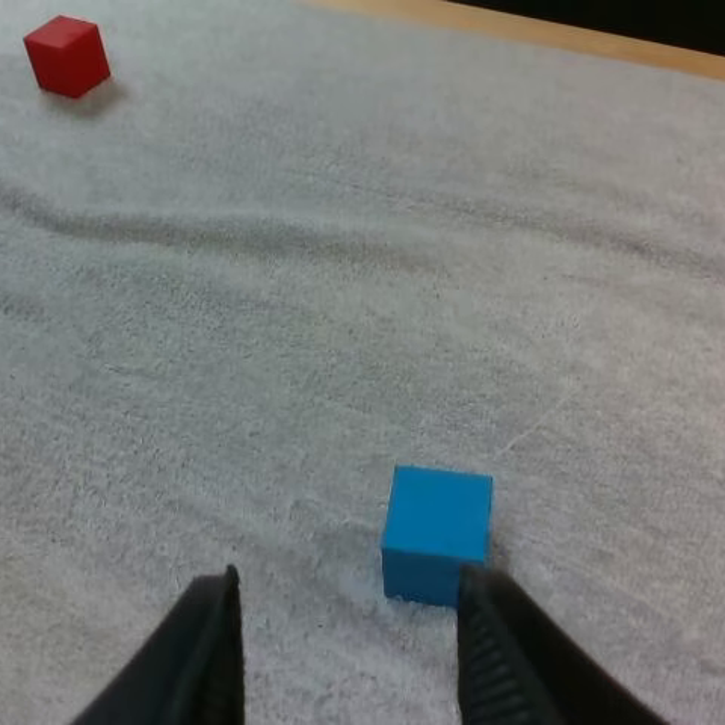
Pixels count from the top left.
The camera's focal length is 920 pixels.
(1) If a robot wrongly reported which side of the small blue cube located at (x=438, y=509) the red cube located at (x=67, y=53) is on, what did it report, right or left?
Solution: Right
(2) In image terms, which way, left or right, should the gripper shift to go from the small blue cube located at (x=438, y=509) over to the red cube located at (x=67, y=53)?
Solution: Left
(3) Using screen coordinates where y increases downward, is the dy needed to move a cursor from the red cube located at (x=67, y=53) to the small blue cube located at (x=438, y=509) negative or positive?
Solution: Positive
